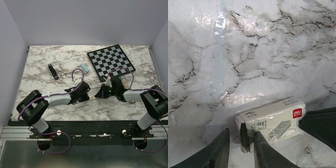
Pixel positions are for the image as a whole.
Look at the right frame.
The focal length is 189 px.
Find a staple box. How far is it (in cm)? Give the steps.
Position in the image: (274, 122)
Edges: (238, 133), (305, 113)
Size in the image = sqrt((305 - 238)^2 + (133 - 113)^2) = 70 px
Real size: about 6.0 cm
Distance = focal length * real size / size in the image = 189 * 6.0 / 70 = 16.2 cm
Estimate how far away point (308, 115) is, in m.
0.16
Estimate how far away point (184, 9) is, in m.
0.11
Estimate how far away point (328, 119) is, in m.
0.15
